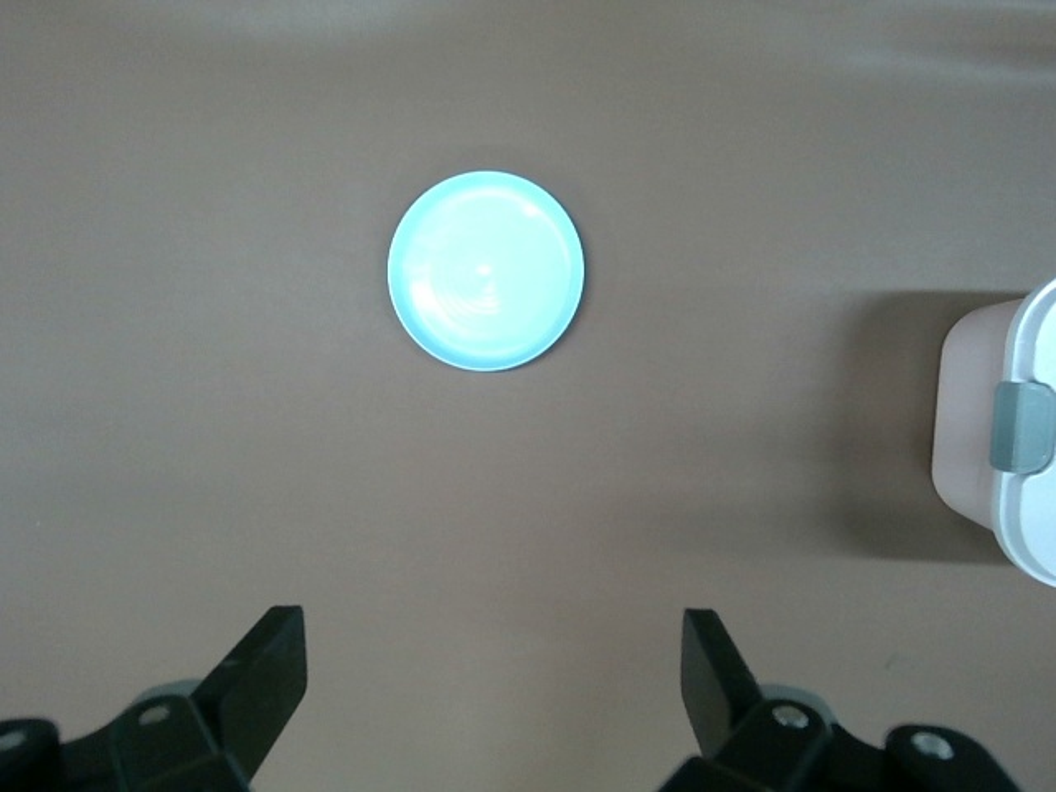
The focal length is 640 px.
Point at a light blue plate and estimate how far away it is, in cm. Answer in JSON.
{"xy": [487, 273], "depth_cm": 61.3}
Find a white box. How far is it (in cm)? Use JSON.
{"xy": [1032, 479], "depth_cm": 45.2}
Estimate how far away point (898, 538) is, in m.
0.615
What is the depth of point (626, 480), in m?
0.626
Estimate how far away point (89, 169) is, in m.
0.633
